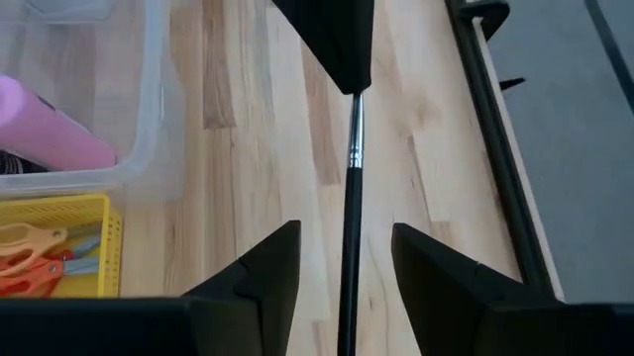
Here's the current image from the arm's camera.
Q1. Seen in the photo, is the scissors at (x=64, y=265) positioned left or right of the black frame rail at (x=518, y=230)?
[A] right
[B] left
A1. B

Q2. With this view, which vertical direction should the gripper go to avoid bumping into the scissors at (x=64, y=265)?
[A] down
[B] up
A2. B

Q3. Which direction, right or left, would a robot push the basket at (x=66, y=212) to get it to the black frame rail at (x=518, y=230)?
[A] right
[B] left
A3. A

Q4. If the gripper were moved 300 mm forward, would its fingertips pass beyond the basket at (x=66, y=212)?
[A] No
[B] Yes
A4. B

